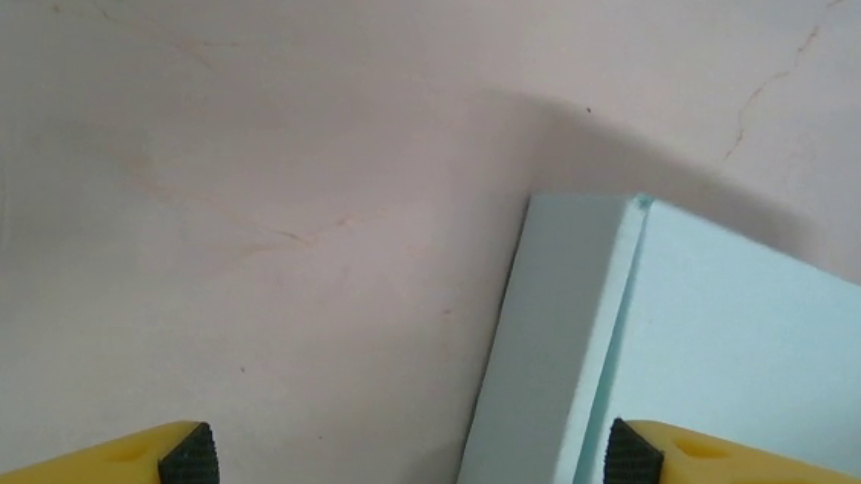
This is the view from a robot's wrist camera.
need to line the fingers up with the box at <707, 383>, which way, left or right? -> right
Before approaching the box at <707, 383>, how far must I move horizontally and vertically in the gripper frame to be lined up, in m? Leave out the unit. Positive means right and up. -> (0.084, -0.040)
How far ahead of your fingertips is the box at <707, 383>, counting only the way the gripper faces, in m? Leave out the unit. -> 0.064
